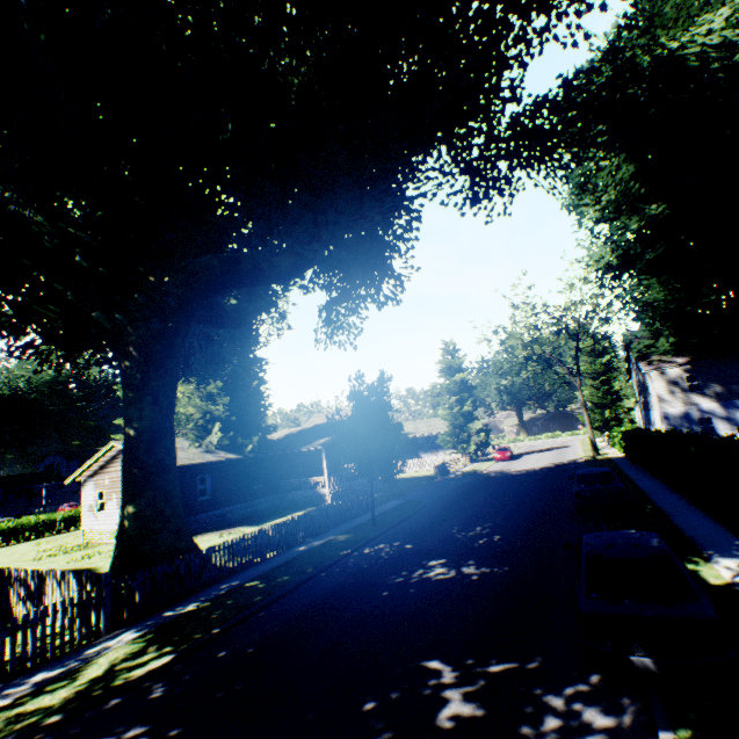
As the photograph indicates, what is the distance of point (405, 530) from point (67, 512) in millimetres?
36118

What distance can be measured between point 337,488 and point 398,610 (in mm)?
22094

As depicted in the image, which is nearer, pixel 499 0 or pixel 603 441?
pixel 499 0

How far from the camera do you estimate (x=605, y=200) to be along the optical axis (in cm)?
2441

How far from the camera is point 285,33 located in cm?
1573

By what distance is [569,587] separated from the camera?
355 inches

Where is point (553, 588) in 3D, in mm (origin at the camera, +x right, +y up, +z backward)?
(4516, -5380, -9074)

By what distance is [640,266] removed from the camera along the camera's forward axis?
90.1ft

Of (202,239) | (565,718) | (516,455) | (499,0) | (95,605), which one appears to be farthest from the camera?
(516,455)

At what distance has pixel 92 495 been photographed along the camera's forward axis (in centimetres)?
2727

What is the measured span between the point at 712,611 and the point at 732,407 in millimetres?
33507

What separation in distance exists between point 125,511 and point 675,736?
14.4m

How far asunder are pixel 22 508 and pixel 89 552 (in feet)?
178

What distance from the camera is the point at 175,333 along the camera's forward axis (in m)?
14.5

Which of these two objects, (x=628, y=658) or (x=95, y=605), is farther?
(x=95, y=605)

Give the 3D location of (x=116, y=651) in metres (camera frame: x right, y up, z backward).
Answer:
(-6.01, -6.70, -8.80)

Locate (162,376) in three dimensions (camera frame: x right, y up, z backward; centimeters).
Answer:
(-778, -28, -1399)

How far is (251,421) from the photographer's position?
31580 mm

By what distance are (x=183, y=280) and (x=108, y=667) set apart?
12.0 meters

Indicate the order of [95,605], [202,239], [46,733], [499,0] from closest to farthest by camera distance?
[46,733]
[95,605]
[202,239]
[499,0]

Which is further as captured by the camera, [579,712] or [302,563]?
[302,563]

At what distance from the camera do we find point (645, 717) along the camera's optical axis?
4.96 metres

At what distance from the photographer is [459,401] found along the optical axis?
47.8m
